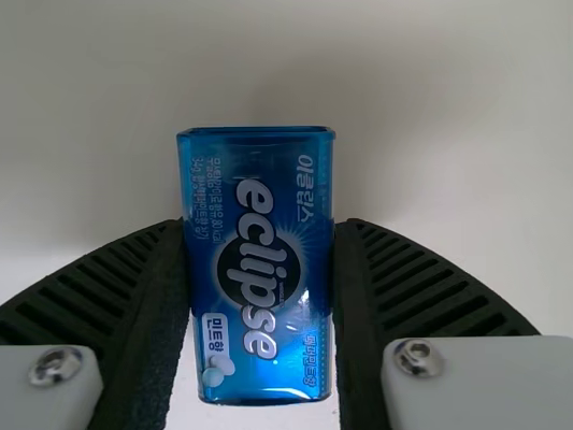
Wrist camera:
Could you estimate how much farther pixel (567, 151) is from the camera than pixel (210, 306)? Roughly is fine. ~39 millimeters
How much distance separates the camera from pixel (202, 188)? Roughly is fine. ~101 millimeters
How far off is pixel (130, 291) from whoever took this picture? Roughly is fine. ~86 millimeters
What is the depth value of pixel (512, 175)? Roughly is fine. ~145 millimeters
